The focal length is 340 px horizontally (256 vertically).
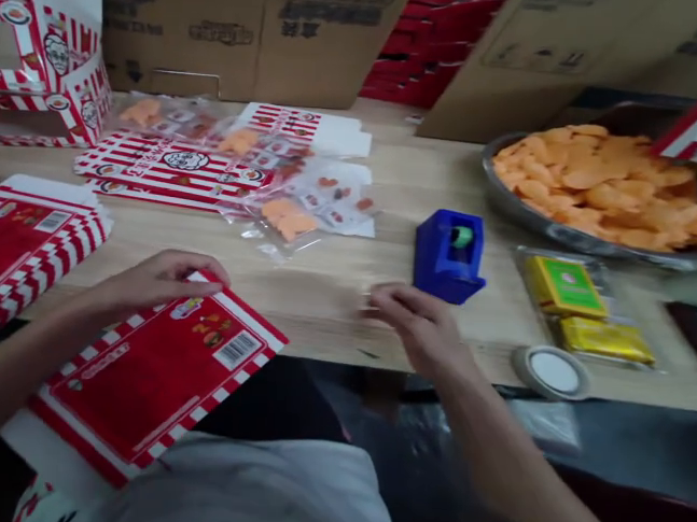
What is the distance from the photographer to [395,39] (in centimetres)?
67.8

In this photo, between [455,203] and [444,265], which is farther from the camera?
[455,203]

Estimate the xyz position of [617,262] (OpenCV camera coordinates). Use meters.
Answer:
(0.381, -0.010, 0.657)

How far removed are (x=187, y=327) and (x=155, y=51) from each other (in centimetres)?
66.7

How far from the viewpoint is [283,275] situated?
45.0cm

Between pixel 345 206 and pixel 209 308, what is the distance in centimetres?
30.7

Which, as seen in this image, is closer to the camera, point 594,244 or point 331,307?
point 331,307

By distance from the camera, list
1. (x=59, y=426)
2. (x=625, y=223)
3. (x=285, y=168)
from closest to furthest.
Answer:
(x=59, y=426), (x=285, y=168), (x=625, y=223)

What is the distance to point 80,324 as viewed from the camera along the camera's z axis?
0.795ft

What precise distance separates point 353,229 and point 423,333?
227 mm

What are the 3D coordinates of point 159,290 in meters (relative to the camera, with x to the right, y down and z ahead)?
(-0.160, 0.037, 0.273)

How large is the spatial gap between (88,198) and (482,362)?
21.65 inches

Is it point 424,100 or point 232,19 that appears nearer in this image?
point 232,19

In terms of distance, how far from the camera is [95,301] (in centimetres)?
24.1

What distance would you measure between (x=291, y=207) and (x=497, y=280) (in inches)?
12.38

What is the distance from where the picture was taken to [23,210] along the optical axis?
0.327m

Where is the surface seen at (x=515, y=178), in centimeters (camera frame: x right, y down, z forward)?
(24.9, -17.5, 60.3)

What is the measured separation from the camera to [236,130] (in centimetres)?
56.3

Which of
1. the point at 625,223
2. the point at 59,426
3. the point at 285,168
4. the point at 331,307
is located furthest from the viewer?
the point at 625,223

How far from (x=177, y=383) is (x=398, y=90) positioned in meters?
0.871

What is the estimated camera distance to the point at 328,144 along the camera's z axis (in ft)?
2.046

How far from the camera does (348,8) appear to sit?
0.497m

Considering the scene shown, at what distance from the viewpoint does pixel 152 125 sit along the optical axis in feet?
1.627
